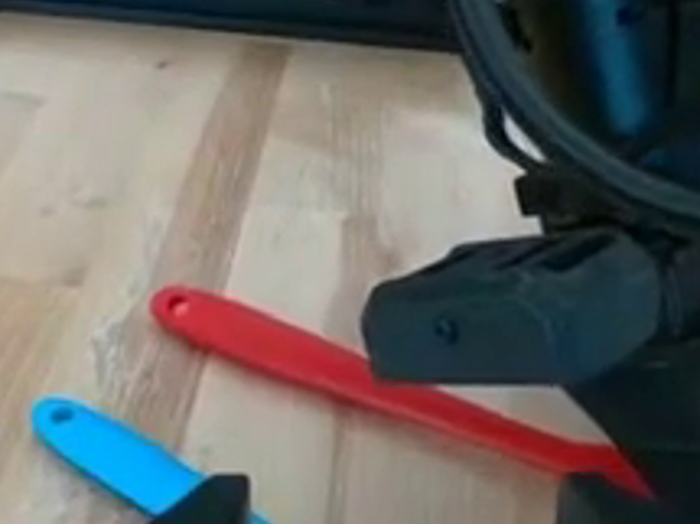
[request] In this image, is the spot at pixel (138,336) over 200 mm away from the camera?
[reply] yes
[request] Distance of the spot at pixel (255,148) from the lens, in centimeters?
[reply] roughly 41.5 cm
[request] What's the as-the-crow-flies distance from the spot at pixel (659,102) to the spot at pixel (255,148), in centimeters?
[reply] roughly 22.1 cm
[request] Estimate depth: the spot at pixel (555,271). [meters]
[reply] roughly 0.194 m
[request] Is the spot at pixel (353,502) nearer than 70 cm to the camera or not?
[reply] yes
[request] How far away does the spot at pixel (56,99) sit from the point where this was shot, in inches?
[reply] roughly 17.0 in
